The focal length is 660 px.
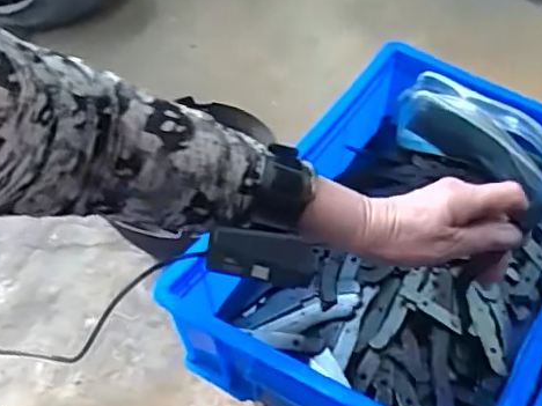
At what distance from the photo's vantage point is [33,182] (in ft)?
1.155

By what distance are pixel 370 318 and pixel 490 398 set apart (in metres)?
0.127

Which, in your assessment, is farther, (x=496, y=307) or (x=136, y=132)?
(x=496, y=307)

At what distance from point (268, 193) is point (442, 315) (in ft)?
0.853

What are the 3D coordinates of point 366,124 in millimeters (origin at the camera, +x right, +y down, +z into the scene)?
(116, -95, 778)

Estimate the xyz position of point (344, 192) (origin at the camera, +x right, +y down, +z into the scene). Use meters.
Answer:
(0.055, -0.008, 0.481)

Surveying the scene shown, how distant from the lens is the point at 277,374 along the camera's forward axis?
0.511 m

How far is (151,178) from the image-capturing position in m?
0.417

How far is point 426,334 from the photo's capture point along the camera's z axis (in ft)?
1.981

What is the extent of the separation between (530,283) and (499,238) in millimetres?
203

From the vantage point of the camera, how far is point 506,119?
0.672 meters

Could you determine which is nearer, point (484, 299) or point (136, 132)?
point (136, 132)

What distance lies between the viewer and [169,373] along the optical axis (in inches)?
54.05

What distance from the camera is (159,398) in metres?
1.316

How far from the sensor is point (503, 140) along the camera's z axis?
2.231 feet

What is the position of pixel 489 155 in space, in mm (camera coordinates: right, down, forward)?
(241, -52, 703)

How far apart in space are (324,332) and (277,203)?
0.623 ft

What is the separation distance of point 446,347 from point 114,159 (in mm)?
367

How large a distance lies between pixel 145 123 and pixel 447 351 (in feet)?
1.193

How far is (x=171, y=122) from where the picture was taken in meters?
0.417
